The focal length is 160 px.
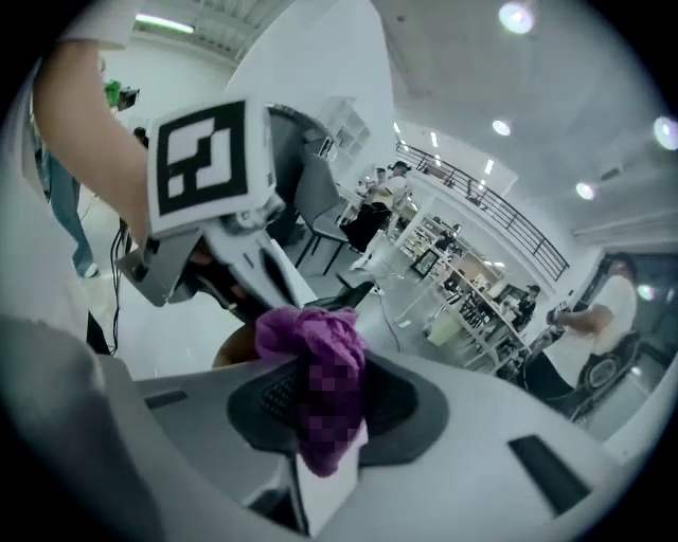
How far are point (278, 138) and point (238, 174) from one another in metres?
1.09

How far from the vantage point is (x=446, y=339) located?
1.39 meters

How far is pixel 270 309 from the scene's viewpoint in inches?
4.28

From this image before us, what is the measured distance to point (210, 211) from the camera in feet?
0.20

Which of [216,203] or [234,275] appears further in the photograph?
[234,275]

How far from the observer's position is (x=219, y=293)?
9.5cm

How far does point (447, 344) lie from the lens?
1.59 meters

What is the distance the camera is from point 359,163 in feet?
8.29

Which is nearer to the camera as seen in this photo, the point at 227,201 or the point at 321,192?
the point at 227,201

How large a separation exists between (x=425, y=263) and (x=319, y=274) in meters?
3.02

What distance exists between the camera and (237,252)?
0.09m

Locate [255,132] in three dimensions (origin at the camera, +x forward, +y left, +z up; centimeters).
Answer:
(5.3, 3.7, 6.0)

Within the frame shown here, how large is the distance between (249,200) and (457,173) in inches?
219.10

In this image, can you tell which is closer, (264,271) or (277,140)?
(264,271)

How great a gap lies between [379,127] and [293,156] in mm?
2434

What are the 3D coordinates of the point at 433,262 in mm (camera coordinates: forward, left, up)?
(3367, -2161, 133)

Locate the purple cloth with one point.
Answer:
[307,339]

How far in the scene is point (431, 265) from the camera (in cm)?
339.9
